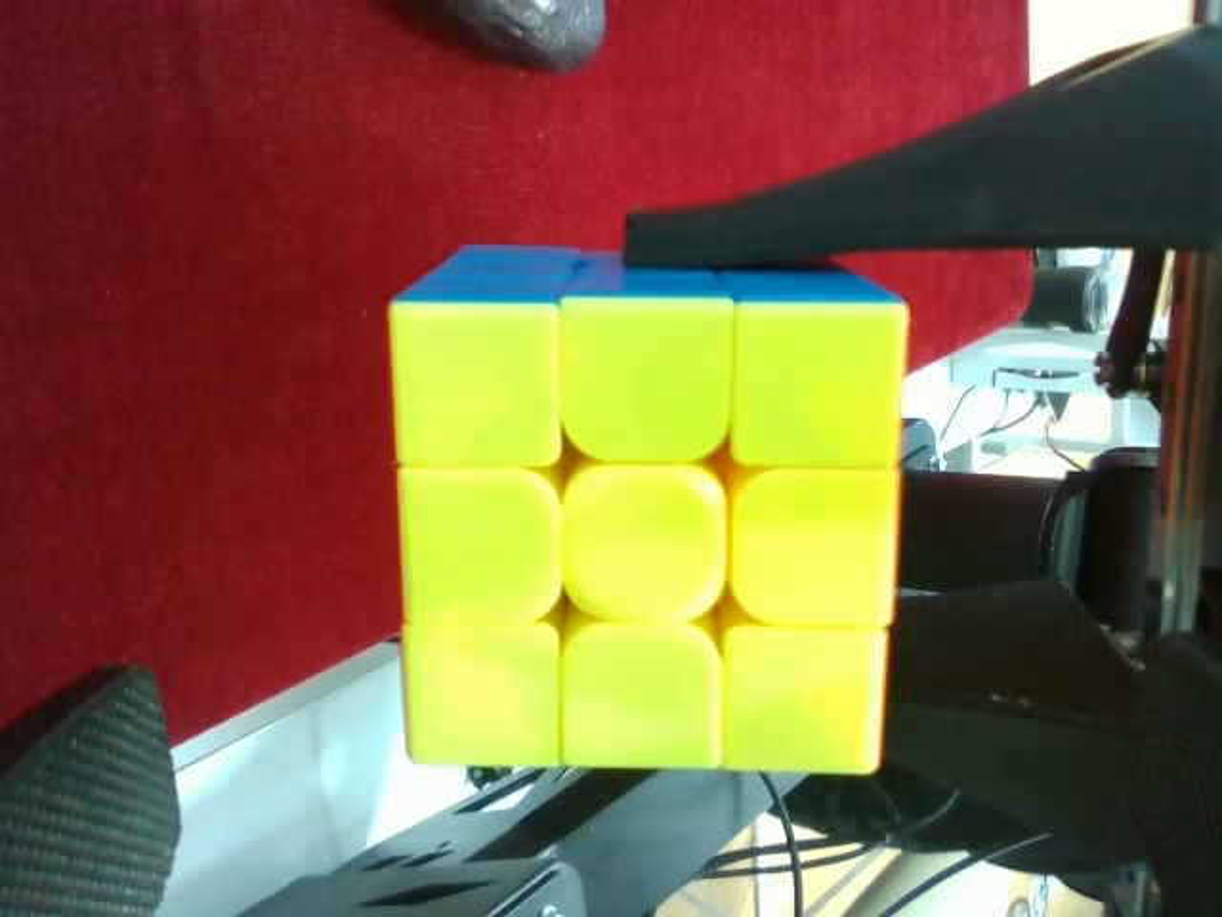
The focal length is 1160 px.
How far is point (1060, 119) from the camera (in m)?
0.122
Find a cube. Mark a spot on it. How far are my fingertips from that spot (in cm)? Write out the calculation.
Where the fingertips would meet: at (652, 732), depth ≈ 12.0 cm
Cube: at (478, 526), depth ≈ 11.2 cm
Forward = object depth - fingertip depth = 11.2 - 12.0 = -0.8 cm
Right of the fingertips ≈ -1.7 cm
Down from the fingertips ≈ -2.2 cm
Distance = √(forward² + right² + down²) = √((-0.8)² + (-1.7)² + (-2.2)²) = 2.9 cm
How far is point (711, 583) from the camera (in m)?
0.114
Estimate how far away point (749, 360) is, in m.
0.108
